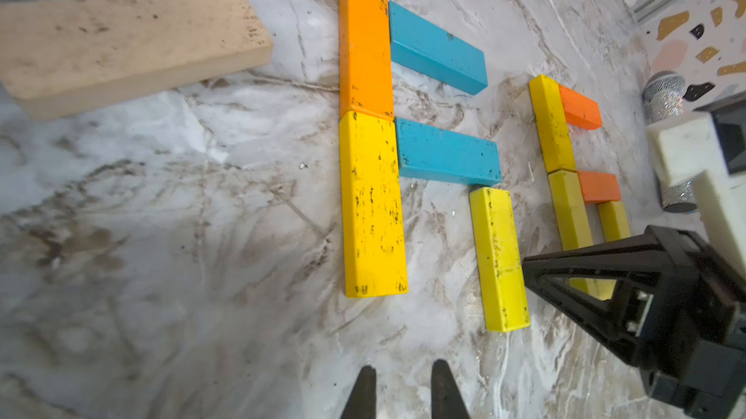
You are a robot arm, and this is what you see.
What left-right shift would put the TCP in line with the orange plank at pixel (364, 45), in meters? left: 0.016 m
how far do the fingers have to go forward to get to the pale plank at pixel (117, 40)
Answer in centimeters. 5.8 cm
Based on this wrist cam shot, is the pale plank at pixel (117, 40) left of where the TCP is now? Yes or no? yes
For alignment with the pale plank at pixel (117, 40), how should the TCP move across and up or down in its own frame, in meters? left: 0.099 m, up: 0.093 m
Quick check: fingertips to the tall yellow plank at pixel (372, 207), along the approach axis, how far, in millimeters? 71 mm
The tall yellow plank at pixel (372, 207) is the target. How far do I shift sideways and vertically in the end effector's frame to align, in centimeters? left: 1.1 cm, up: 2.5 cm
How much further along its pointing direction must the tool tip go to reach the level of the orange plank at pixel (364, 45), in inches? 5.1 in
